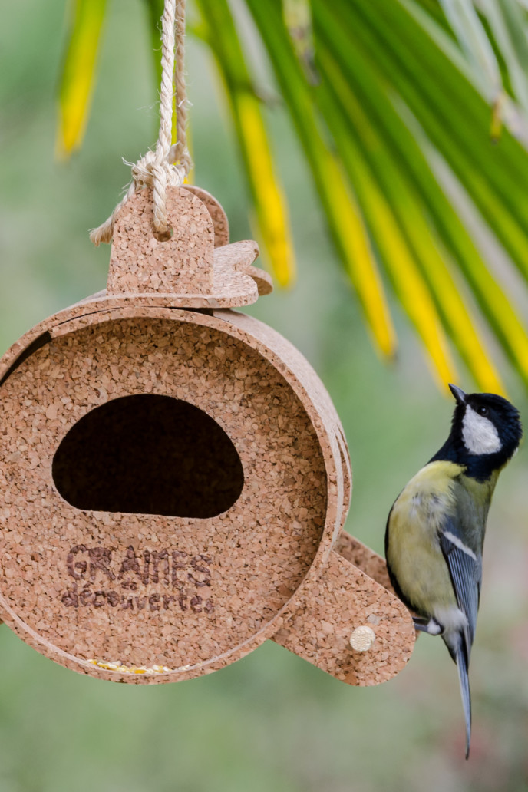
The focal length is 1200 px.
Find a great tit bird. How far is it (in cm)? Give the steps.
Location: (451, 524)
Opposite edges: (467, 756), (473, 394)
Apparent size = √((473 − 467)² + (756 − 394)²) = 362 px
Real size ≈ 12.5 cm
Distance = focal length × real size / apparent size = 1200 × 12.5 / 362 = 41.4 cm
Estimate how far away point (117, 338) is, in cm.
36.0
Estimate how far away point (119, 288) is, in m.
0.350
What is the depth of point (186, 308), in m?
0.349
